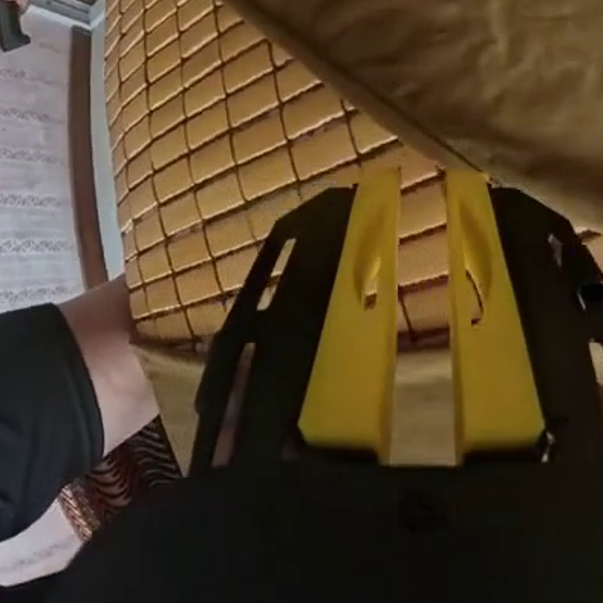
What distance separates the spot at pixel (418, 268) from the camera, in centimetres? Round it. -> Its depth is about 18 centimetres.
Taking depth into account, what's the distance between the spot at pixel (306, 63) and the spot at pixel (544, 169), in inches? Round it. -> 5 inches
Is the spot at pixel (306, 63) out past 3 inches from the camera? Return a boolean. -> true
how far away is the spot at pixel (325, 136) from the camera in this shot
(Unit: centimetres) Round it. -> Somewhere near 20 centimetres.
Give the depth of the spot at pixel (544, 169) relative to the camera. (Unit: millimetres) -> 142 millimetres from the camera.
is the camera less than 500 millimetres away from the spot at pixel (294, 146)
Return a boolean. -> true
